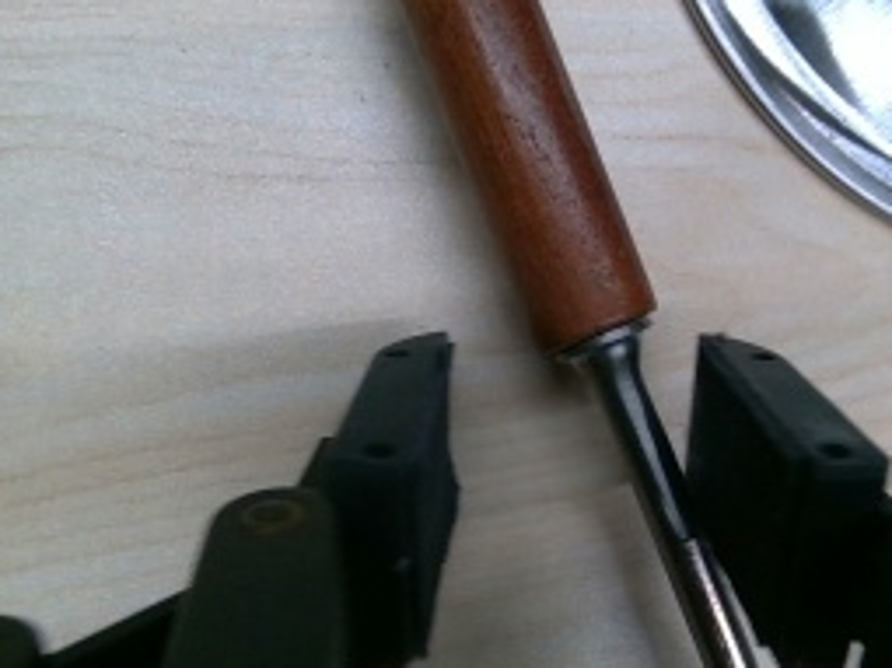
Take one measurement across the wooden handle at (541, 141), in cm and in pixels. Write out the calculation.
Real size ≈ 1.5 cm
Edges: (471, 169), (585, 124)
Size in pixels = √((585 − 471)² + (169 − 124)²) = 123 px
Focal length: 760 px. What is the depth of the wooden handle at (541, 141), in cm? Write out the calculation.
Depth = focal length × real size ÷ size in pixels = 760 × 1.5 ÷ 123 = 9.3 cm
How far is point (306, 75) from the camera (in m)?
0.111
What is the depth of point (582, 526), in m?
0.116
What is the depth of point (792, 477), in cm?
7.4
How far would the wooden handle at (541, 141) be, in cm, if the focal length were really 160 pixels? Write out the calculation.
Depth = focal length × real size ÷ size in pixels = 160 × 1.5 ÷ 123 = 2.0 cm
